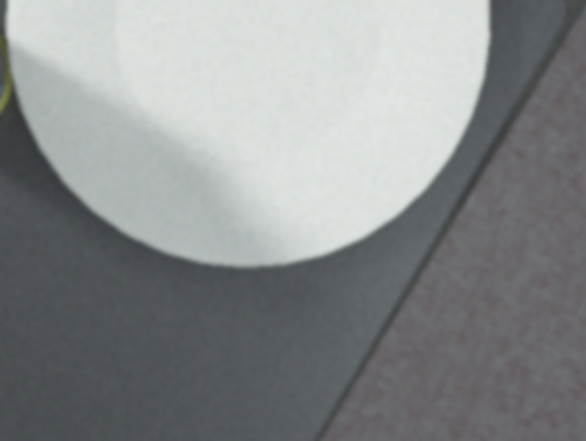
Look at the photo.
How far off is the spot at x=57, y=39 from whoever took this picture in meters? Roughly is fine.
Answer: 0.39 m
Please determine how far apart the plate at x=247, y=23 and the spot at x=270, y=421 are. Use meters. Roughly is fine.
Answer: 0.17 m
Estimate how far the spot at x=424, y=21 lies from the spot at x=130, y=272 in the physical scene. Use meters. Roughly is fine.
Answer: 0.16 m
